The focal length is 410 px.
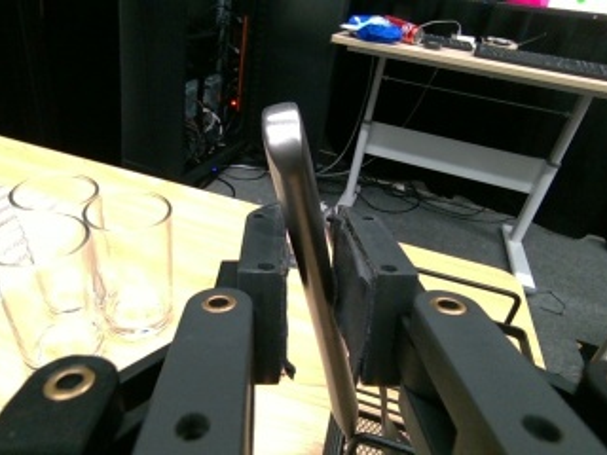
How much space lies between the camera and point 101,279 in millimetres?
293

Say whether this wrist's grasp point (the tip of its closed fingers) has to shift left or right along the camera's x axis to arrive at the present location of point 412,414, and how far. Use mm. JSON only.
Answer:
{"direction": "right", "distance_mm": 18}

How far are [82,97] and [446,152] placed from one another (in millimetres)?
1423

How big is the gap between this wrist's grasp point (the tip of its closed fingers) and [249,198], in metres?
1.752

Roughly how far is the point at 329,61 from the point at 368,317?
1.570 meters

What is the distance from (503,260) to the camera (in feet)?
5.616

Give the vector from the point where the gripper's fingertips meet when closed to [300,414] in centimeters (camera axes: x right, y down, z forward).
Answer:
(-0.3, 12.8, 18.7)

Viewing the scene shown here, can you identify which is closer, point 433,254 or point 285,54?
point 433,254

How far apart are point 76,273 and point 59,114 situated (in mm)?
1435

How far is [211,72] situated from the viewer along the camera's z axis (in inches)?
73.28

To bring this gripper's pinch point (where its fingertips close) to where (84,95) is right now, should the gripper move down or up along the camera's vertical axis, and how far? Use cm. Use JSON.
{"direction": "up", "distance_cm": 46.4}

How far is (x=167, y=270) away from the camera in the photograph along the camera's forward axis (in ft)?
1.043

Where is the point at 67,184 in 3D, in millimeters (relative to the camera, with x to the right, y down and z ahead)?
(-193, -35, 323)

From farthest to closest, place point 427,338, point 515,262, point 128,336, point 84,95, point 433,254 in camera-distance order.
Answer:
point 515,262
point 84,95
point 433,254
point 128,336
point 427,338

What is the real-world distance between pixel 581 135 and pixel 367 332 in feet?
6.711

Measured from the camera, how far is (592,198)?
6.062 ft

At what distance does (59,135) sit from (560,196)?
2.076m

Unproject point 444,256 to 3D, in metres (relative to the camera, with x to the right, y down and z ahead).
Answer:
(0.169, 0.035, 0.507)

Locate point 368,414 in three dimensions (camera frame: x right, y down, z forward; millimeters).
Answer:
(42, 120, 267)

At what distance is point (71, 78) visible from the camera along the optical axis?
134.1 centimetres

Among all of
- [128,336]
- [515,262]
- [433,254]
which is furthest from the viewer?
[515,262]

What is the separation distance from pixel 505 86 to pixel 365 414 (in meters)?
1.717

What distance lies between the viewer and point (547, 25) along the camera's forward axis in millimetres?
1619

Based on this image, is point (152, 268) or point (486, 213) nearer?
point (152, 268)

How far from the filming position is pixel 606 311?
1521mm

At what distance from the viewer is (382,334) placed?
8.1cm

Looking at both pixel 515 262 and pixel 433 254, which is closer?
pixel 433 254
